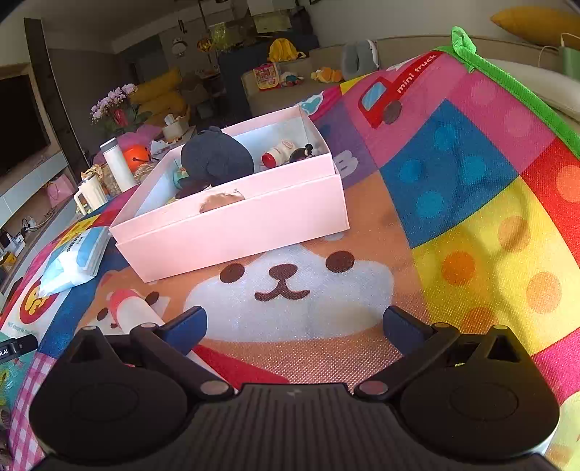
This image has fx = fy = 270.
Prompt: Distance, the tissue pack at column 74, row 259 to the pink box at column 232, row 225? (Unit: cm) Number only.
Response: 21.4

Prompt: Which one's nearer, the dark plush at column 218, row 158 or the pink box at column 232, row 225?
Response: pink box

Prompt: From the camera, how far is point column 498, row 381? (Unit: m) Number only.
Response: 0.046

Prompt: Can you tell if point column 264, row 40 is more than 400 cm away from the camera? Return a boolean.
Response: False

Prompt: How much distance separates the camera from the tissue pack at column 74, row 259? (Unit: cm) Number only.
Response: 23.7

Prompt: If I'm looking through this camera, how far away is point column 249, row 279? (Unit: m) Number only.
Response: 0.201

